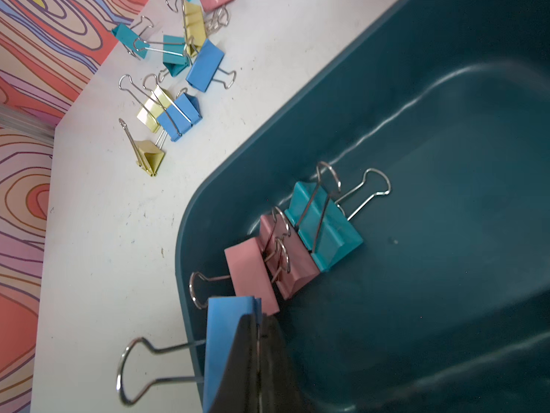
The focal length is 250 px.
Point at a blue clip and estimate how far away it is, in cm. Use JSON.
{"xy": [210, 56], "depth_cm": 29.3}
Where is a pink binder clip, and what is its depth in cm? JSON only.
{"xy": [304, 270], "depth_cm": 15.9}
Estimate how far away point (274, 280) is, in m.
0.17
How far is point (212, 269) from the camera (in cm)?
18.0
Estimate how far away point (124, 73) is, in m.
0.46
